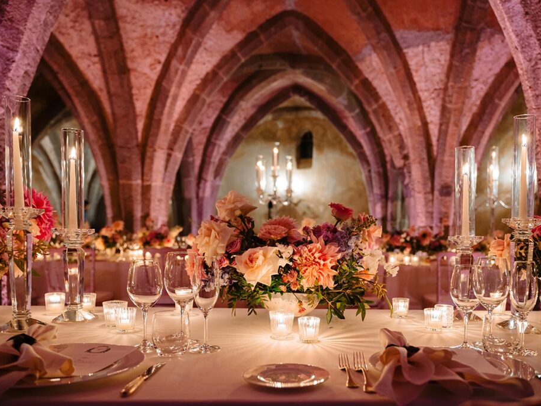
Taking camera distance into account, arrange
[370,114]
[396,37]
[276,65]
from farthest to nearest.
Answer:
[276,65]
[370,114]
[396,37]

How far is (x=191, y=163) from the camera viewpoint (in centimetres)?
1159

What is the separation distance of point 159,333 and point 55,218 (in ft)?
3.68

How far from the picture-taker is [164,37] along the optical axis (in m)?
6.76

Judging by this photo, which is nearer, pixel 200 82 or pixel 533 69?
pixel 533 69

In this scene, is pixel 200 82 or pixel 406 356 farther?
pixel 200 82

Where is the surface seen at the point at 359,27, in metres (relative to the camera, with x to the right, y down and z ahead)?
(1.22, -2.40, 7.03)

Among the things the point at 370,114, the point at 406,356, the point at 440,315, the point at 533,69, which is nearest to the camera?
the point at 406,356

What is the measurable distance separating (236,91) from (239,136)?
1583 millimetres

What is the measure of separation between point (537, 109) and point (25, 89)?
11.4 ft

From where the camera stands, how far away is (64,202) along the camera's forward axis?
6.75 ft

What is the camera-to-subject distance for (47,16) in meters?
3.57

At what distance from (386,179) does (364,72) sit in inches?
139

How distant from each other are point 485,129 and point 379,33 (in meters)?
2.27

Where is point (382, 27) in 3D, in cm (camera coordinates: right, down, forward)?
(149, -233, 683)

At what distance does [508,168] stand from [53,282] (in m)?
9.89

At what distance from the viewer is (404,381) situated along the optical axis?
1.17 meters

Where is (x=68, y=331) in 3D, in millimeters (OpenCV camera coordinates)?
(-719, 455, 1844)

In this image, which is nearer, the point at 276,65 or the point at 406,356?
the point at 406,356

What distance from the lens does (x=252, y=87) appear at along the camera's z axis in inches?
429

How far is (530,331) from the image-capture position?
1.84 metres

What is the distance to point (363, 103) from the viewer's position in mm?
8562

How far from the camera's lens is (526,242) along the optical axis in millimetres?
2019
